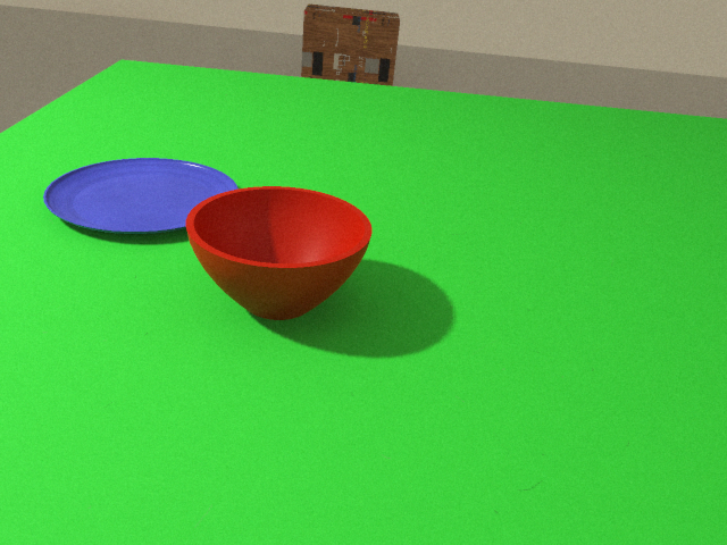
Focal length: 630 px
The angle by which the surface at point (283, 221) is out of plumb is 27°.
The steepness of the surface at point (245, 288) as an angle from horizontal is 64°.
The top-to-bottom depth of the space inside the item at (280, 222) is 4.9 centimetres.
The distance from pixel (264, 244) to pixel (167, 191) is 14.8 centimetres.
